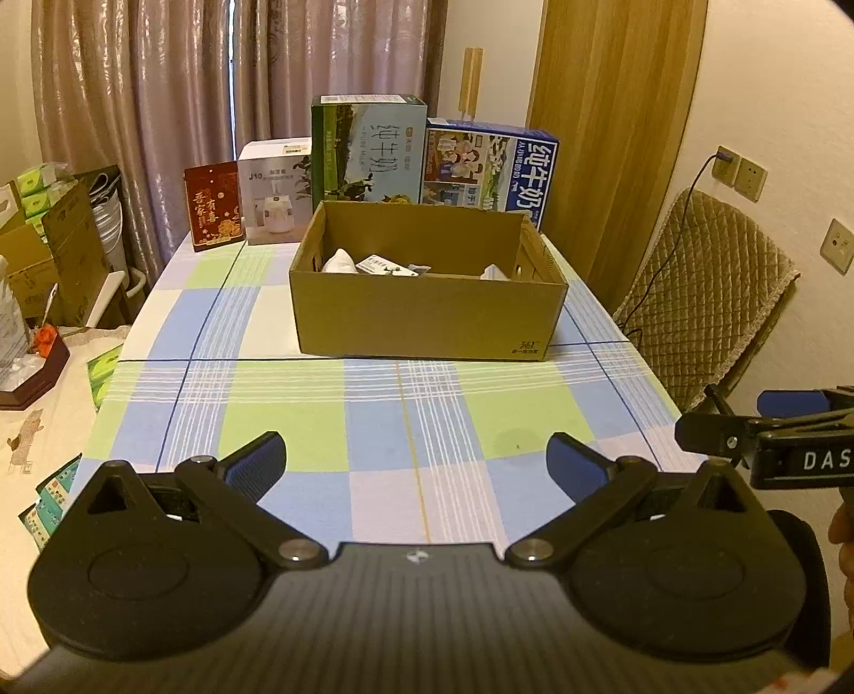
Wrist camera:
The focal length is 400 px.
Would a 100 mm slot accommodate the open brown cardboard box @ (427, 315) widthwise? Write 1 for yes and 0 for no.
0
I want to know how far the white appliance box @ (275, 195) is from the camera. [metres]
About 0.664 m.
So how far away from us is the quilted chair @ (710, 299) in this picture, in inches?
Maybe 30.3 in.
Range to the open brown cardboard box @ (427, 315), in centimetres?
47.5 cm.
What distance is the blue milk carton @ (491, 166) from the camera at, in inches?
28.9 in.
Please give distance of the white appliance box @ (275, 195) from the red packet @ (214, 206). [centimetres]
12.4 cm
